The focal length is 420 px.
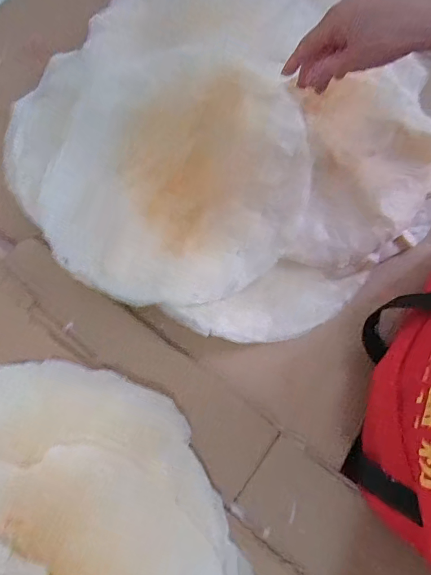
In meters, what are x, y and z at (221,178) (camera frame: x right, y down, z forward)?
(0.008, -0.141, 0.538)

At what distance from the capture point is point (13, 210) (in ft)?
1.858

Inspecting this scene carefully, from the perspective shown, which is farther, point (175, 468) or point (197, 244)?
point (197, 244)

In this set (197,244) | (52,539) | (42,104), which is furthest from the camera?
(42,104)

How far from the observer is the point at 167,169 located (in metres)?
0.549

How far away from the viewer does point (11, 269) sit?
1.733 ft

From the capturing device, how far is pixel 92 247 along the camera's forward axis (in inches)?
20.46

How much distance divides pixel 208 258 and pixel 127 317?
12.4 centimetres

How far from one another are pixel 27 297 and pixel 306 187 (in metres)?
0.376

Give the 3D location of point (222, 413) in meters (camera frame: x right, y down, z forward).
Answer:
(0.008, 0.143, 0.474)

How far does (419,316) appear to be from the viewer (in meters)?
0.414

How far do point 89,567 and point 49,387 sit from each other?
0.179 m

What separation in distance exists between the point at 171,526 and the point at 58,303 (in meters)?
0.282

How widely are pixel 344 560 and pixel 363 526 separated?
37 millimetres

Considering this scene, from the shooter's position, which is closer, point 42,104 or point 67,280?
point 67,280

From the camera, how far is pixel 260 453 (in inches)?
17.97

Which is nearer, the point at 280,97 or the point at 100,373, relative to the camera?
the point at 100,373

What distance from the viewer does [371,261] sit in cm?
53.8

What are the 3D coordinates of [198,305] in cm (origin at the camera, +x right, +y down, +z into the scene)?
(-2.0, 2.2, 50.6)

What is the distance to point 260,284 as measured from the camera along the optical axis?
52.6cm

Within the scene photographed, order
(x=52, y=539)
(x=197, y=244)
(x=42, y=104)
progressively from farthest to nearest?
(x=42, y=104)
(x=197, y=244)
(x=52, y=539)

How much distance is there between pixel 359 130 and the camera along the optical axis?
22.12 inches

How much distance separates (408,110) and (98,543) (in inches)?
25.32
